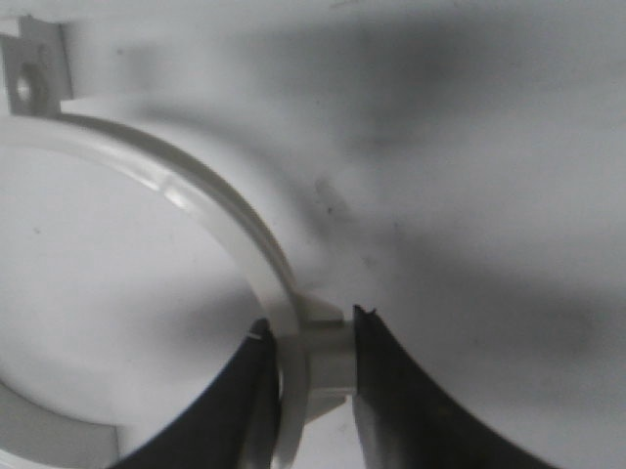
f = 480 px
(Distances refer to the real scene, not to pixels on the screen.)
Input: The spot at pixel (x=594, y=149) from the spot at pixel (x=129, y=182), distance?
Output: The distance of the spot at pixel (x=594, y=149) from the spot at pixel (x=129, y=182) is about 14.2 centimetres.
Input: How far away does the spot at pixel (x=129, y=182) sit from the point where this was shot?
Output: From the viewpoint of this photo, the spot at pixel (x=129, y=182) is 15.3 centimetres away.
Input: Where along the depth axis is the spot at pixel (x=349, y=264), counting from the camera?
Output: In this image, the depth of the spot at pixel (x=349, y=264) is roughly 15.6 centimetres.
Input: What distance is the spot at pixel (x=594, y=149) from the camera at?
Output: Measured from the camera, the spot at pixel (x=594, y=149) is 14.5 centimetres away.
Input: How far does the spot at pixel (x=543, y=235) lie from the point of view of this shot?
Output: The spot at pixel (x=543, y=235) lies at roughly 15.1 centimetres from the camera.
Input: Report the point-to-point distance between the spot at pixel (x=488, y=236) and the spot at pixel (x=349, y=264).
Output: Straight-line distance, the spot at pixel (x=488, y=236) to the spot at pixel (x=349, y=264): 4.4 centimetres.
